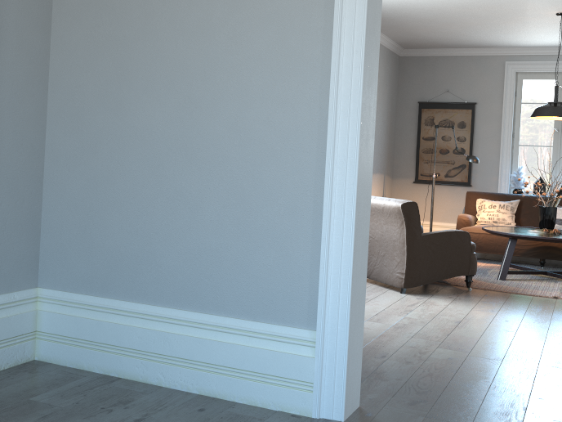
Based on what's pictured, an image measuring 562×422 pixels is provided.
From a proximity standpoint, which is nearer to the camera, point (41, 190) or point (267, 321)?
point (267, 321)

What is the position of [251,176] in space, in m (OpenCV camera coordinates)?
(-0.13, -0.15, 3.21)

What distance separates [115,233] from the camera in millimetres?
3502

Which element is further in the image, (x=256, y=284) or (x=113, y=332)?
(x=113, y=332)

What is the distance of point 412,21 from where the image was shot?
818 centimetres

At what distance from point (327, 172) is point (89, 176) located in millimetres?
1258

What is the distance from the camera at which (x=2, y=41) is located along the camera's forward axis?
3.32m

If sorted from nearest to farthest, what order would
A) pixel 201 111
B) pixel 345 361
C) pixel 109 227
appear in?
pixel 345 361
pixel 201 111
pixel 109 227

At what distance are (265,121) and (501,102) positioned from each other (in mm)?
7262

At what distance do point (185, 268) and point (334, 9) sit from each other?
4.41ft

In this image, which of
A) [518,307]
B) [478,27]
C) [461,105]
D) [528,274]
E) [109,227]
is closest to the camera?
[109,227]

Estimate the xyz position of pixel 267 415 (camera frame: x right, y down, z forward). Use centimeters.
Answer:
(-6, 85, 309)

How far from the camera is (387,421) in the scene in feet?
10.2

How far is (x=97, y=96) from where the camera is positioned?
352 cm

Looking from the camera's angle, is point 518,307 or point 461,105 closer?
point 518,307

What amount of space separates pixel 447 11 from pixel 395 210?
2587 millimetres

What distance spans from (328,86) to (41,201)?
5.33ft

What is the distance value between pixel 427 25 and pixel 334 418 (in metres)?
6.26

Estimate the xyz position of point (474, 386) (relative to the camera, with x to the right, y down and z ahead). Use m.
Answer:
(0.96, 0.87, 3.70)

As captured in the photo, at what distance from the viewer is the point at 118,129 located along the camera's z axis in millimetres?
3472

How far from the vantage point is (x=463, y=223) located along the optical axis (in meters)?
8.82

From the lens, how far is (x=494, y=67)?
9.71m

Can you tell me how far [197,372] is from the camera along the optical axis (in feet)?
10.8
